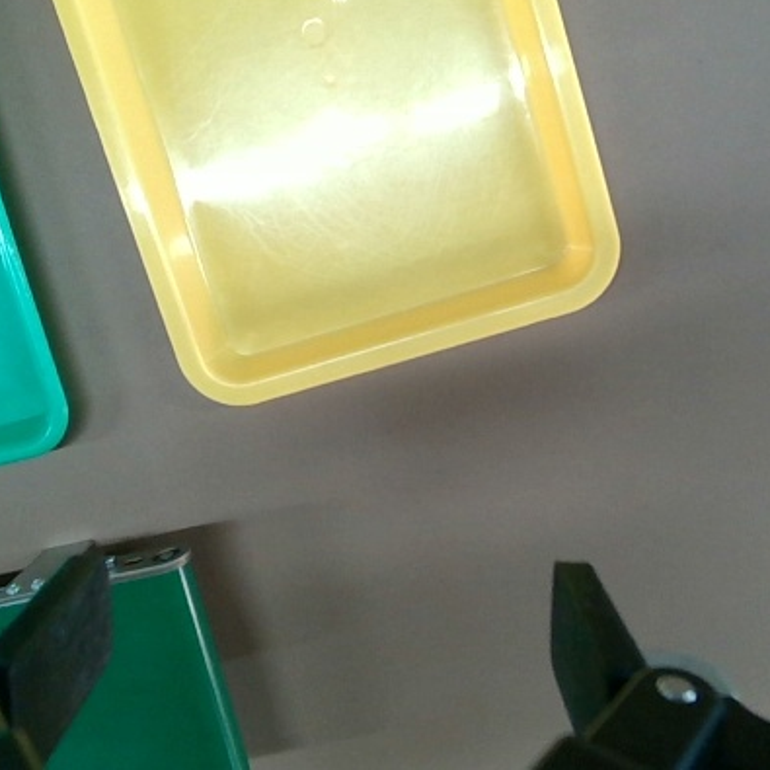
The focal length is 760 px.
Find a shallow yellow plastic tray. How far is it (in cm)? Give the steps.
Pixel: (312, 20)
Opposite edges: (100, 134), (556, 4)
Apparent span = sqrt((556 - 100)**2 + (134 - 4)**2) = 474 px
Actual span ~ 26.3 cm
Depth = focal length * actual span / apparent span = 760 * 26.3 / 474 = 42.2 cm
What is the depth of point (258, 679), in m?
0.50
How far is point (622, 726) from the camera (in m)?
0.10
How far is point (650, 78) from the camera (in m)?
0.44
